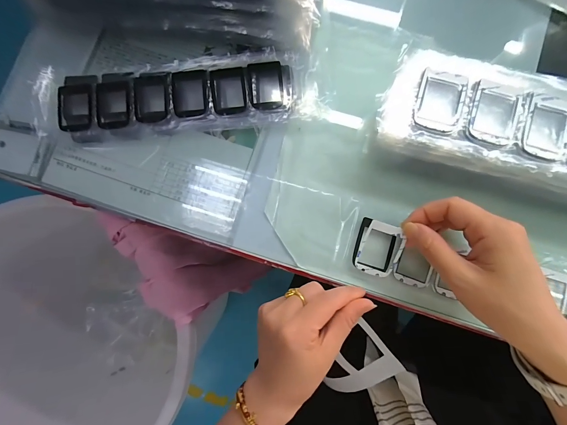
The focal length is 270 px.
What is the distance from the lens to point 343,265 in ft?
0.864

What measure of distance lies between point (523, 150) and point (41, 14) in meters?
0.493

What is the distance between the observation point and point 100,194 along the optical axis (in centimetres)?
28.5

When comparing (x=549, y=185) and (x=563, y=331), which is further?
(x=549, y=185)

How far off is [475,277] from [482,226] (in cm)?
3.7

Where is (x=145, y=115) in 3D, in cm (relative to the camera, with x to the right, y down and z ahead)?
(-14.8, -10.4, 28.7)

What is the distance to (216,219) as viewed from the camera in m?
0.279

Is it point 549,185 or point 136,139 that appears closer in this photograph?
point 549,185

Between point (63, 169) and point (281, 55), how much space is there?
26.5cm

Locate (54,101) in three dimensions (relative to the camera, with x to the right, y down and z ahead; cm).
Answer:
(-24.9, -12.0, 29.1)

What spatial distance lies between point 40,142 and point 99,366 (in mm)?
710

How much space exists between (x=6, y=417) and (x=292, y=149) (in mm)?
829

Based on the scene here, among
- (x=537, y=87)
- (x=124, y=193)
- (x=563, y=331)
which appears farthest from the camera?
(x=124, y=193)

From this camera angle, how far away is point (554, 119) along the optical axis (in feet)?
0.691

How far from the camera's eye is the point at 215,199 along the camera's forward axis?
0.281 metres

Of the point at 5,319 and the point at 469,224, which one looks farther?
the point at 5,319

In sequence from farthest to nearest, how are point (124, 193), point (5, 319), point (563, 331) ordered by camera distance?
point (5, 319) → point (124, 193) → point (563, 331)

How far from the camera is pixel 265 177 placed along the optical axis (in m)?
0.282

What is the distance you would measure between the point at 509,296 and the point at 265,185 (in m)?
0.215

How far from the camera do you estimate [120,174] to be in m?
0.287

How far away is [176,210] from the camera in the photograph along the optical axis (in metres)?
0.280

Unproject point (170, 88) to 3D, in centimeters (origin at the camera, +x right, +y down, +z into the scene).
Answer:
(-12.2, -13.4, 28.9)

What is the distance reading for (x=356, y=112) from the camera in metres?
0.279
